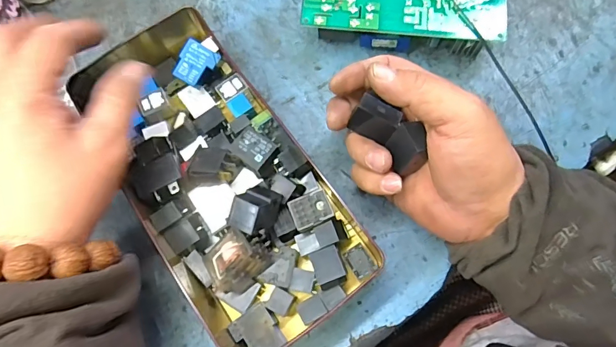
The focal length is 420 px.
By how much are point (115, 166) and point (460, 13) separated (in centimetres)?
27.0

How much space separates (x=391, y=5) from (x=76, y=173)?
0.251m

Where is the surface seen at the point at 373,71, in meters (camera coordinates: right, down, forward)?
(0.040, -0.061, 0.249)

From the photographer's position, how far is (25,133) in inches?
8.59

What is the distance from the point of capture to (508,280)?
0.839 feet

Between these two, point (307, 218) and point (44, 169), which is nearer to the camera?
point (44, 169)

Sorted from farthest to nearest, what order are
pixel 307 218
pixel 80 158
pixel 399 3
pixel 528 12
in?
1. pixel 528 12
2. pixel 399 3
3. pixel 307 218
4. pixel 80 158

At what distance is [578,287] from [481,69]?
0.604 feet

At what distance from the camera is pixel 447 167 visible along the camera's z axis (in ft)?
0.818

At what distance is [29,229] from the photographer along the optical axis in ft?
0.708

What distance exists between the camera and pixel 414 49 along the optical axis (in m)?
0.357

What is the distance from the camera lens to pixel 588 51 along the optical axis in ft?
1.129

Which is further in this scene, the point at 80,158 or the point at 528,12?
the point at 528,12

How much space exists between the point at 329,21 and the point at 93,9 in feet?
0.758

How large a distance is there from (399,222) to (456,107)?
0.111 meters

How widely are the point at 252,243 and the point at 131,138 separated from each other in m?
0.136

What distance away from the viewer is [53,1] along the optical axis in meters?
0.401

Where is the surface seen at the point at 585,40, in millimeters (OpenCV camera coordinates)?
(237, -114, 347)

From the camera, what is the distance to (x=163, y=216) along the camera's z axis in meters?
0.291

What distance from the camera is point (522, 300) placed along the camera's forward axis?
261mm

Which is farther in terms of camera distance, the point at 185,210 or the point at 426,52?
the point at 426,52

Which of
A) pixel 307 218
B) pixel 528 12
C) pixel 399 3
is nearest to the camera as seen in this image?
pixel 307 218

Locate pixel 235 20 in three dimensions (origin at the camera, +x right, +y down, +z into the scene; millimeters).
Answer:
(-65, -139, 379)
